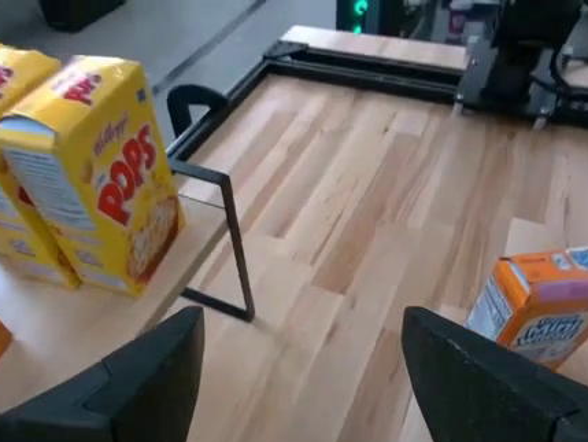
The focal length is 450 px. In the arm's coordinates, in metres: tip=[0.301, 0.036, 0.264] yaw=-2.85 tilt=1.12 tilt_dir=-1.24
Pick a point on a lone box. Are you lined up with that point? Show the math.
Lone box: pixel (546, 306)
Going straight down, the gripper lands: below the picture
Error right in the picture: about 0.159 m
Error up in the picture: about 0.113 m
Picture right, in the arm's axes = (cos(yaw), sin(yaw)) = (cos(-2.85), sin(-2.85)) = (-0.958, -0.287)
Picture up, in the arm's axes = (-sin(yaw), cos(yaw)) = (0.287, -0.958)
Move = error right * picture right + error up * picture up = 0.159 * (-0.958, -0.287) + 0.113 * (0.287, -0.958) = (-0.120, -0.154) m
Goal = tip + move = (0.301, 0.036) + (-0.120, -0.154) = (0.181, -0.118) m
Distance to move = sqrt((-0.120)^2 + (-0.154)^2) = 0.195 m
Lined up (within 0.02 m)? 0.195 >= 0.02, so no
